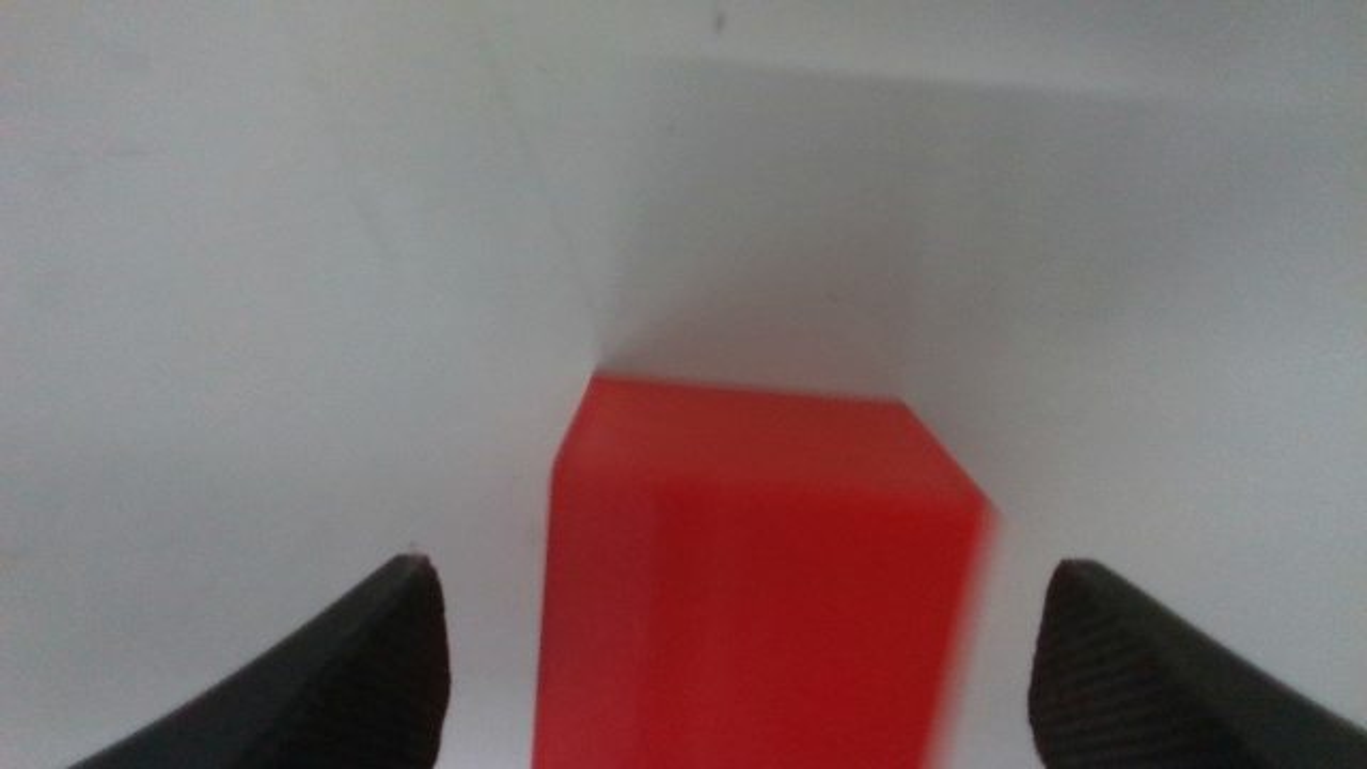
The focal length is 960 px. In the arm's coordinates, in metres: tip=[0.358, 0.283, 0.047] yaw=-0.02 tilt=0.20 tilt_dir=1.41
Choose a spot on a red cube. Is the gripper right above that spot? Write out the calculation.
Red cube: at (761, 567)
Spot straight below the gripper: (729, 650)
Error right in the image ≈ 0.004 m
Error up in the image ≈ 0.012 m
Image right, in the arm's axes = (cos(yaw), sin(yaw)) = (cos(-0.02), sin(-0.02)) = (1.000, -0.020)
Image up, in the arm's axes = (-sin(yaw), cos(yaw)) = (0.020, 1.000)
Move = error right × image right + error up × image up = 0.004 × (1.000, -0.020) + 0.012 × (0.020, 1.000) = (0.004, 0.012) m
Target = tip + move = (0.358, 0.283) + (0.004, 0.012) = (0.362, 0.295) m
Length of the move = √(0.004² + 0.012²) = 0.013 m
Lined up (within 0.02 m)? 0.013 < 0.02, so yes
